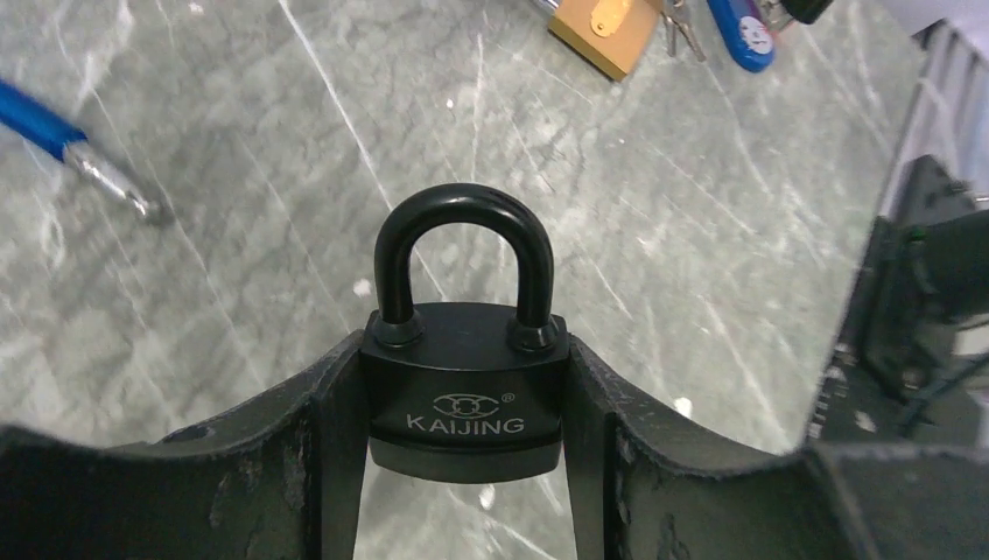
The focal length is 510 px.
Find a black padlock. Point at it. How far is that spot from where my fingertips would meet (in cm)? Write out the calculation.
Where the fingertips would meet: at (472, 342), depth ≈ 14.9 cm
Black padlock: at (462, 361), depth ≈ 12.1 cm
Forward = object depth - fingertip depth = 12.1 - 14.9 = -2.8 cm
Right of the fingertips ≈ -0.1 cm
Down from the fingertips ≈ 0.1 cm
Straight-line distance = sqrt(forward^2 + right^2 + down^2) = sqrt((-2.8)^2 + (-0.1)^2 + 0.1^2) = 2.8 cm
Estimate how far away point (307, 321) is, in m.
0.186
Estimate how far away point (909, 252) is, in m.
0.323
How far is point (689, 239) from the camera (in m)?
0.271
